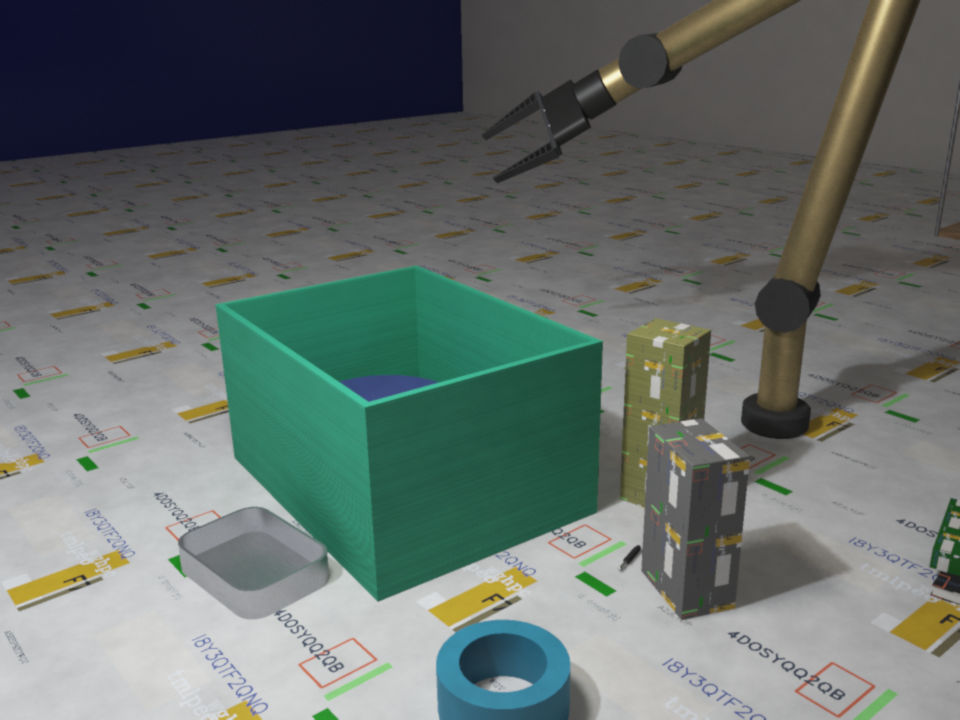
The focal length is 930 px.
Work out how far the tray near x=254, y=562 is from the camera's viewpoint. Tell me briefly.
Somewhere near 40.4 in.
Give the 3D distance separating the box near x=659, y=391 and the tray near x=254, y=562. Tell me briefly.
19.4 in or so.
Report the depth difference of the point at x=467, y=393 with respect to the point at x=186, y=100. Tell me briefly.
Looks like -124.3 in.
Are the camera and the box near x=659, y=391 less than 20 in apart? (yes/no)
no
